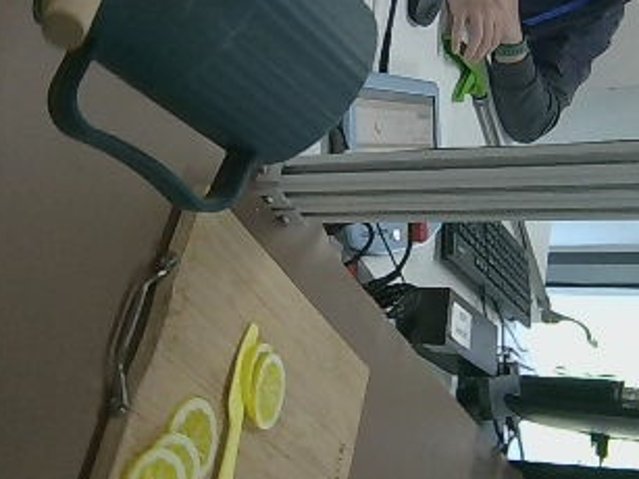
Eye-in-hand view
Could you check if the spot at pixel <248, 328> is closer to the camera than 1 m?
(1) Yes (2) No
1
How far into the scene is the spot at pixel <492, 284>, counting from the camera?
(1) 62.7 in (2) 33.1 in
1
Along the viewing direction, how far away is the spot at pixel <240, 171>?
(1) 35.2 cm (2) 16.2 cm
1
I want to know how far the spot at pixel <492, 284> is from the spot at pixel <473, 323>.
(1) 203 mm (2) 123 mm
1
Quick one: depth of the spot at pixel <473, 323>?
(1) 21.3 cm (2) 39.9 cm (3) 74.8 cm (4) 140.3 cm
4
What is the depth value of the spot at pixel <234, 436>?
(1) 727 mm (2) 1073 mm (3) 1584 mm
1
